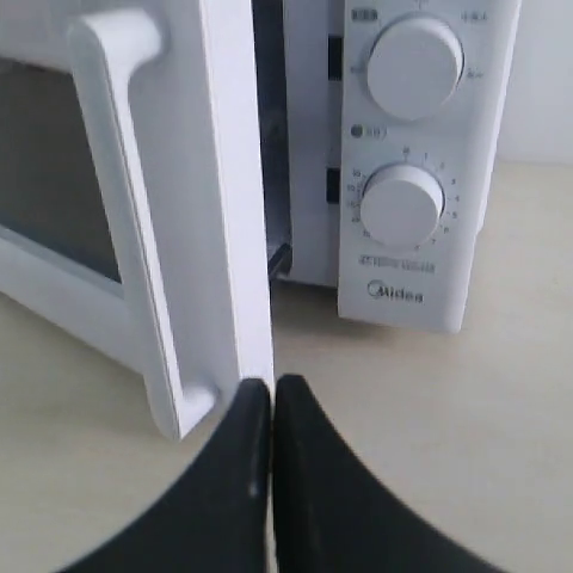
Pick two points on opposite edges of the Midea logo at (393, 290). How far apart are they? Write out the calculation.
Actual size ≈ 3.4 cm
Endpoints: (367, 288), (423, 294)
Size in pixels = √((423 − 367)² + (294 − 288)²) = 56 px
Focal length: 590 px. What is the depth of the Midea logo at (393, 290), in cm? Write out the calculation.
Depth = focal length × actual size ÷ size in pixels = 590 × 3.4 ÷ 56 = 35.8 cm
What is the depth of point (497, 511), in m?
0.29
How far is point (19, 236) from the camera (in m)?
0.40
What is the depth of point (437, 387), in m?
0.36
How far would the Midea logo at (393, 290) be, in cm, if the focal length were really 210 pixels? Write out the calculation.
Depth = focal length × actual size ÷ size in pixels = 210 × 3.4 ÷ 56 = 12.8 cm
